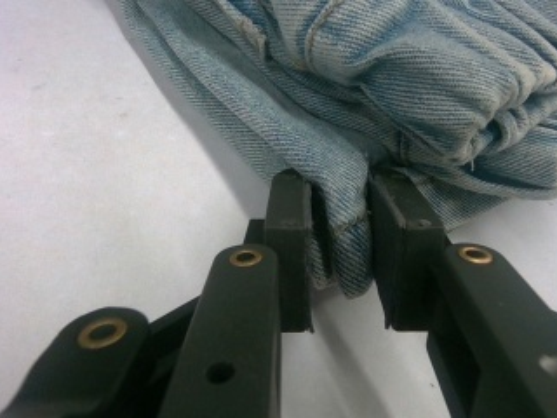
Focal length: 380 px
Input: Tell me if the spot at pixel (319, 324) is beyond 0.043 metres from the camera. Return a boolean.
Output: true
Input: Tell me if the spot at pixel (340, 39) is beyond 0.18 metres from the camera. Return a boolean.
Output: false
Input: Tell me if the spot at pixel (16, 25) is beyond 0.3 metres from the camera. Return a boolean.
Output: false
